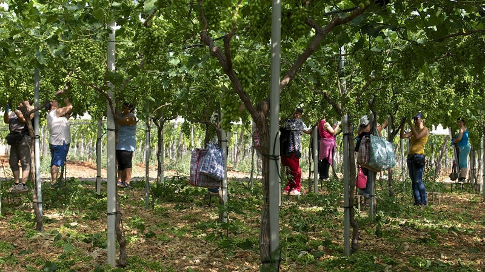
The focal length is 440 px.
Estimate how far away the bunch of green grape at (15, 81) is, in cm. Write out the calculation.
Endpoints: (0, 78), (31, 78)
Actual size ≈ 30.4 cm
Size in pixels = 31 − 0 = 31 px
Distance from the camera = focal length × actual size / size in pixels = 440 × 30.4 / 31 = 431.5 cm
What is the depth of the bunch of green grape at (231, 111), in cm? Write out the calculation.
Endpoints: (226, 90), (229, 132)
Actual size ≈ 24.3 cm
Size in pixels = √((229 − 226)² + (132 − 90)²) = 42 px
Distance from the camera = focal length × actual size / size in pixels = 440 × 24.3 / 42 = 254.6 cm
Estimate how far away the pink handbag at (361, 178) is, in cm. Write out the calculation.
Endpoints: (360, 166), (356, 187)
Actual size ≈ 34.6 cm
Size in pixels = √((360 − 356)² + (187 − 166)²) = 21 px
Distance from the camera = focal length × actual size / size in pixels = 440 × 34.6 / 21 = 725.0 cm
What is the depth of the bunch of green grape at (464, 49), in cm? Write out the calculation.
Endpoints: (465, 38), (465, 65)
Actual size ≈ 19.6 cm
Size in pixels = 65 − 38 = 27 px
Distance from the camera = focal length × actual size / size in pixels = 440 × 19.6 / 27 = 319.4 cm
